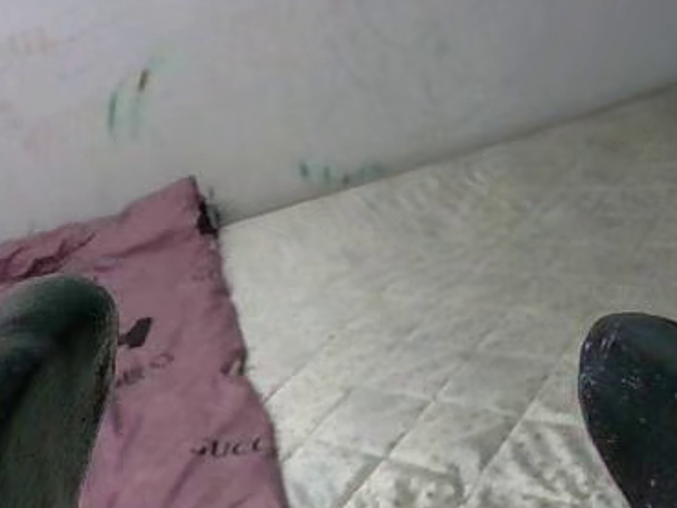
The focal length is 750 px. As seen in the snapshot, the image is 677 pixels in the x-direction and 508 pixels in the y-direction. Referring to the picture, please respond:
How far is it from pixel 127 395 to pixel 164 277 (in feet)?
0.998

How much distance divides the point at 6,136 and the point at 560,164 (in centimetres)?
94.8

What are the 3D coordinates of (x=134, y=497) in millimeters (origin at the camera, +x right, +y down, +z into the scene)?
(-197, 236, 715)

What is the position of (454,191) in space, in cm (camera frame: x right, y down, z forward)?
(19.2, -10.3, 128.0)

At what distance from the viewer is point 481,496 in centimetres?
64.1

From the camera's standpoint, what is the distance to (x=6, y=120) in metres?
1.293

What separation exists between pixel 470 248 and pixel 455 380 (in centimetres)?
31.5

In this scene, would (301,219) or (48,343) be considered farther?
(301,219)

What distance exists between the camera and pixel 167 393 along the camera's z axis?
87.2cm

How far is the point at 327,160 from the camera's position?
1417mm

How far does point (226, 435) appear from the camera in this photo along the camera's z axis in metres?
0.767

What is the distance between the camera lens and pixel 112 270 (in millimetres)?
1243

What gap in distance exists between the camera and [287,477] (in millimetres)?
721

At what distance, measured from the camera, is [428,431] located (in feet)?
2.410

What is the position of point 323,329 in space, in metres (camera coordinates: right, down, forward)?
(-0.020, 0.097, 0.967)

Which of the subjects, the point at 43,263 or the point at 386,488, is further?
the point at 43,263

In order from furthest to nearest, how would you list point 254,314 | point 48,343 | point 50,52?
point 50,52 → point 254,314 → point 48,343

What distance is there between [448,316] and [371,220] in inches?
14.34

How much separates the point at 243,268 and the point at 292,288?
14.5 centimetres

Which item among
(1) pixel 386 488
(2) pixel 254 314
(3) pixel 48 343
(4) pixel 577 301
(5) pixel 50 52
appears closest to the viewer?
(3) pixel 48 343

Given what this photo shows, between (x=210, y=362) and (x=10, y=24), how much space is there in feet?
2.388

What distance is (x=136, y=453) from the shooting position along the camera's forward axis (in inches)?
30.79

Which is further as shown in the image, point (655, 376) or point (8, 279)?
point (8, 279)
